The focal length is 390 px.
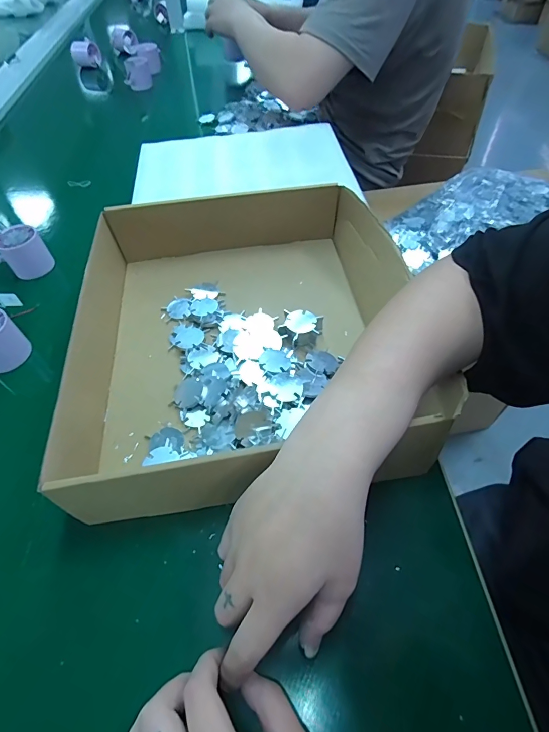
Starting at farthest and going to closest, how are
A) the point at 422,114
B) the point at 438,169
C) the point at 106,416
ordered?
the point at 438,169 → the point at 422,114 → the point at 106,416

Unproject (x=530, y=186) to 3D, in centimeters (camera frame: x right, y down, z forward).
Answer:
(47.7, -33.6, 73.1)

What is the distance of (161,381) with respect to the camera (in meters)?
0.407

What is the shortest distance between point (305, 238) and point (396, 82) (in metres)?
0.516

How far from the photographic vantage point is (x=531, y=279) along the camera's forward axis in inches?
10.27

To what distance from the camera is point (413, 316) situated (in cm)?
29.5

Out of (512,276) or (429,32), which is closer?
(512,276)

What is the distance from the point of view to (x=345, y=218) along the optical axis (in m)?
0.497

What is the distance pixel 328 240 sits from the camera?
53.5cm

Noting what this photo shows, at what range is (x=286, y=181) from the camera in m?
0.631

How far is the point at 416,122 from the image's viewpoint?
87.5cm

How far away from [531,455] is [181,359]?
41.8 cm

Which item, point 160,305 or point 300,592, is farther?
point 160,305

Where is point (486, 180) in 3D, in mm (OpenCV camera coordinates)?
(411, -360, 760)

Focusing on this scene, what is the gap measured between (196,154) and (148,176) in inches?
3.53

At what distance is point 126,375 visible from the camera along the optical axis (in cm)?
41.5

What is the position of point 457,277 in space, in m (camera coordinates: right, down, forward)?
(0.143, -0.069, 0.307)

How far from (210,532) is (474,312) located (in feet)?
0.875

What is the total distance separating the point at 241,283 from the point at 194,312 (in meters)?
0.074

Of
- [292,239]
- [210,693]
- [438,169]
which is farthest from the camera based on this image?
[438,169]

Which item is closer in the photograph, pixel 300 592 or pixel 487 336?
pixel 300 592

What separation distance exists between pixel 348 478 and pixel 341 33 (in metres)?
0.720

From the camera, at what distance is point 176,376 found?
1.338 ft
